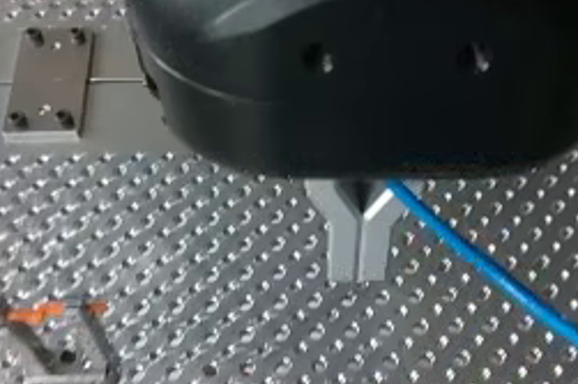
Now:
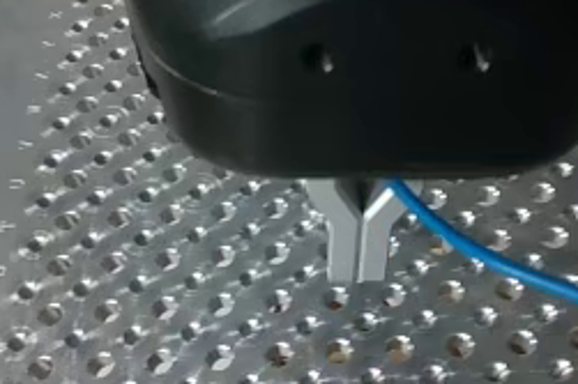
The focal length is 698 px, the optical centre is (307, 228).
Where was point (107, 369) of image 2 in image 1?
out of view
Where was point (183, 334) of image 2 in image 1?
out of view
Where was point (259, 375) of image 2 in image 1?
out of view
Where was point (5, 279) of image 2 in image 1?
out of view
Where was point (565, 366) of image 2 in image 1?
out of view
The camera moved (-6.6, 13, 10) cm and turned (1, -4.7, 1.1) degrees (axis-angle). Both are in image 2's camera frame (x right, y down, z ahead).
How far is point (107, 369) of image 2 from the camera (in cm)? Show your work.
Match in image 1: out of view, so can't triangulate
Estimated depth: about 23.5 cm
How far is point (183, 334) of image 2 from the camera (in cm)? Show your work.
Match in image 1: out of view, so can't triangulate
Estimated depth: about 24.0 cm
